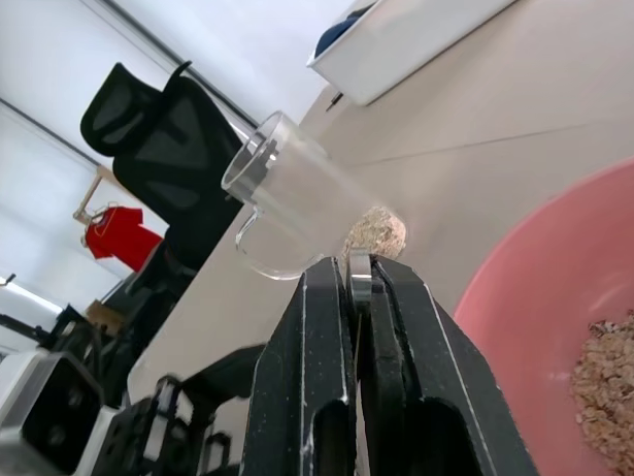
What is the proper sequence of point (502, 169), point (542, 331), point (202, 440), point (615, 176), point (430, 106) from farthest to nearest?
point (430, 106)
point (502, 169)
point (202, 440)
point (542, 331)
point (615, 176)

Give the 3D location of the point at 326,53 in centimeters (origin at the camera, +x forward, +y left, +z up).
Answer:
(45.1, -1.0, 20.5)

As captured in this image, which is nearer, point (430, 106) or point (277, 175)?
point (277, 175)

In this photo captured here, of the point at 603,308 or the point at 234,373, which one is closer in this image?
the point at 603,308

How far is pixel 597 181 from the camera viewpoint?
13.1 cm

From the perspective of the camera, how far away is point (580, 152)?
22.1 centimetres

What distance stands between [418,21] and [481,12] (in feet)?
0.197

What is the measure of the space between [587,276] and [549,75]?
0.632 ft

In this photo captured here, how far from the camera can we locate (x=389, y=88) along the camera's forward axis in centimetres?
47.5

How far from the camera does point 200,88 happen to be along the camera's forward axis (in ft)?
3.314

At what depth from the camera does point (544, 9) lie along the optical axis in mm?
337

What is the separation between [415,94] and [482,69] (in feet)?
0.275

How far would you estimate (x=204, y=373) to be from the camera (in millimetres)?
212

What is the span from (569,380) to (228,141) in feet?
3.406

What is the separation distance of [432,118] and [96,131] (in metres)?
1.025

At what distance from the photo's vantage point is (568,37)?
292mm

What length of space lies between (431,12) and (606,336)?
347 millimetres

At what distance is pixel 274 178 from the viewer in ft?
0.805

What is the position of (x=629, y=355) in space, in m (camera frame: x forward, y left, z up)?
(0.146, -0.112, -0.042)

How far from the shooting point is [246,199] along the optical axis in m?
0.263

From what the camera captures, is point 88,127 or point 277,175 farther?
point 88,127

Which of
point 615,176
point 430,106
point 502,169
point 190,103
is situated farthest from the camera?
point 190,103

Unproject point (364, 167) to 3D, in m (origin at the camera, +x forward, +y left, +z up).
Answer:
(0.425, -0.049, 0.073)
